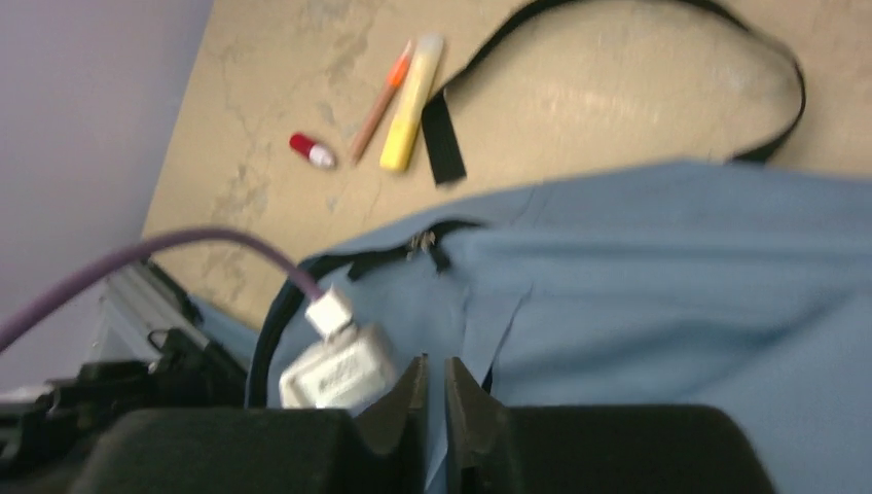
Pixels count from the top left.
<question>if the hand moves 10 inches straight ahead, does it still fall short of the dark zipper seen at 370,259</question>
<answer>No.</answer>
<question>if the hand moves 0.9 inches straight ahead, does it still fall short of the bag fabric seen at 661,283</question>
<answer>Yes.</answer>
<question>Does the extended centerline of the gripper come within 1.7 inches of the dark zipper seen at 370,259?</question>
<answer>No.</answer>
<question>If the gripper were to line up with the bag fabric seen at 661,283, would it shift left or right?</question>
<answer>The answer is right.</answer>
